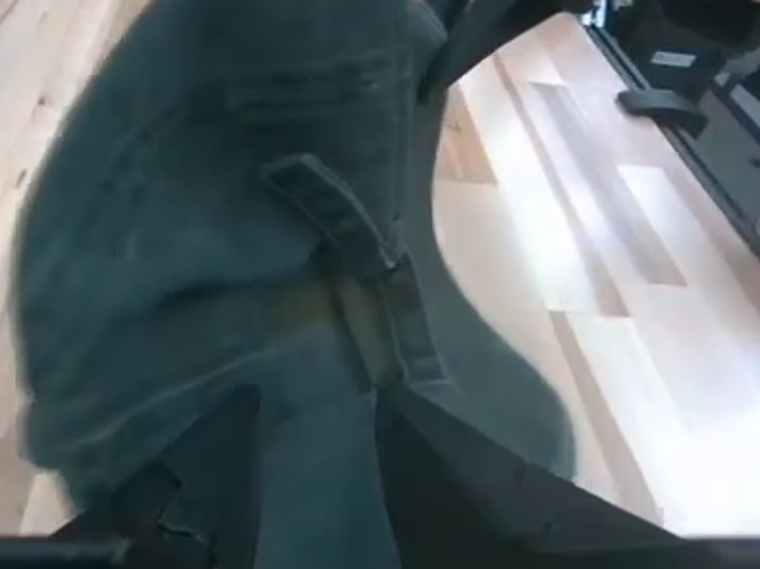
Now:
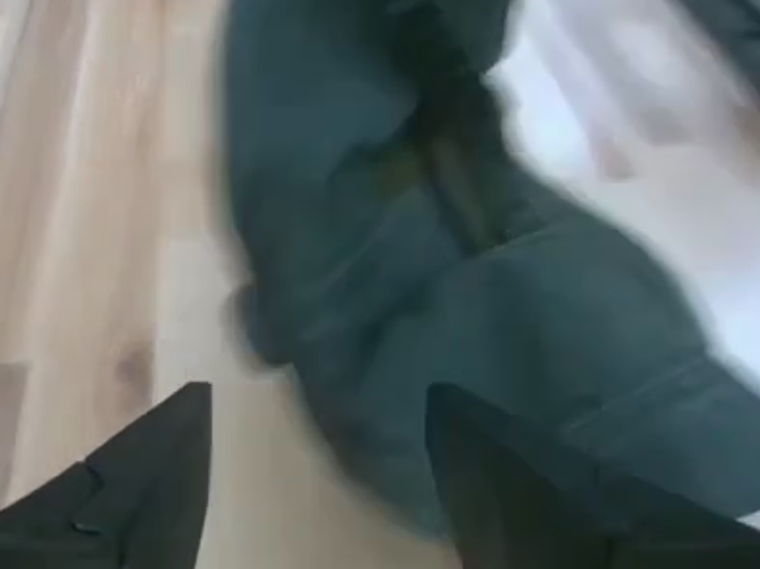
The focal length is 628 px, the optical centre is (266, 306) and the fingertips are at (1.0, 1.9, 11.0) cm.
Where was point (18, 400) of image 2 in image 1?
[28, 477]
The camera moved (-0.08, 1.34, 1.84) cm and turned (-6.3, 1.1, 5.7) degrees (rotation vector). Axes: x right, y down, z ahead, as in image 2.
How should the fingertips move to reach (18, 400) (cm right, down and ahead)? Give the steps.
Match in image 1: (28, 477)
Lens distortion: small
Without the rotation = (28, 477) rotated by (6.3, -1.1, -5.7) degrees = (35, 428)
Disparity in y = 428 - 400 = 28 px
Pixels from centre = 428 - 306 = 122 px
Depth = (focal length × move down - pixels from centre × move ahead) / disparity = (628 × 1.34 - 122 × 1.84) / 28 = (841.52 - 224.48) / 28 = 617.04 / 28 = 22.0 cm
Right of the camera = (x - centre x) × depth / focal length = (18 - 266) × 22.0 / 628 = -8.7 cm
Down from the camera = (y - centre y) × depth / focal length = (400 - 306) × 22.0 / 628 = 3.3 cm
Offset = (right, down, depth) - fingertips = (-8.7, 3.3, 22.0) - (1.0, 1.9, 11.0) = (-9.7, 1.4, 11.0) cm
Is that point where the fingertips would close? no
